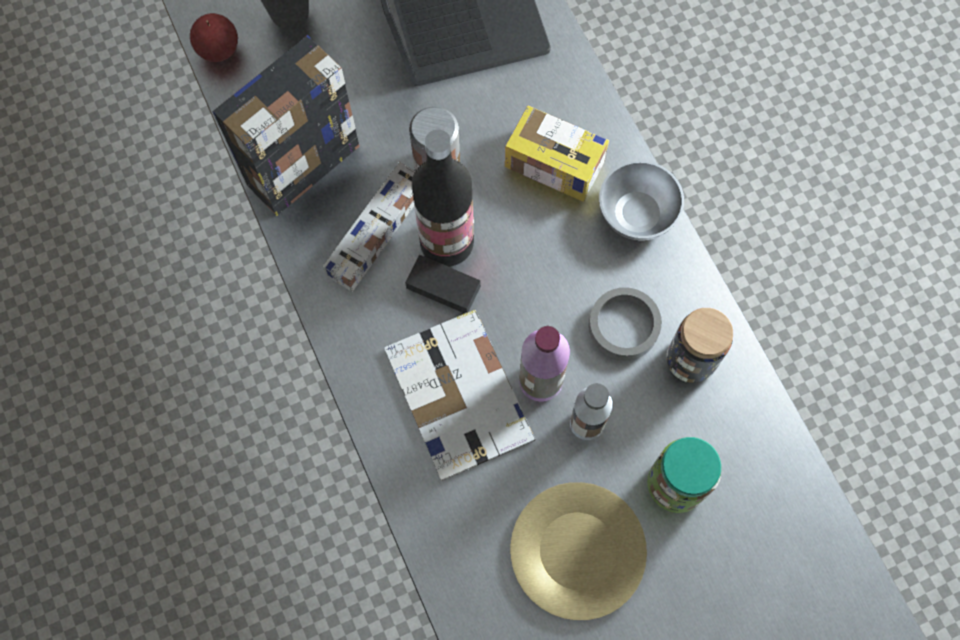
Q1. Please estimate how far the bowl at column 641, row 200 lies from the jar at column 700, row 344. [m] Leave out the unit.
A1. 0.28

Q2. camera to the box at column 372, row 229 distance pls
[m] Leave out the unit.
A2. 1.56

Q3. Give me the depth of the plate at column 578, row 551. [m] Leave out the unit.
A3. 1.45

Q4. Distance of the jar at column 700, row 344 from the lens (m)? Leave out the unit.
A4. 1.41

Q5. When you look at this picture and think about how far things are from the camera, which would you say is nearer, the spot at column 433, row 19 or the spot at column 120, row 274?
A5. spot at column 433, row 19

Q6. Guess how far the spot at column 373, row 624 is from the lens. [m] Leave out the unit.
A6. 2.25

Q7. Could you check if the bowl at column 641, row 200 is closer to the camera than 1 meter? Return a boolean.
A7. false

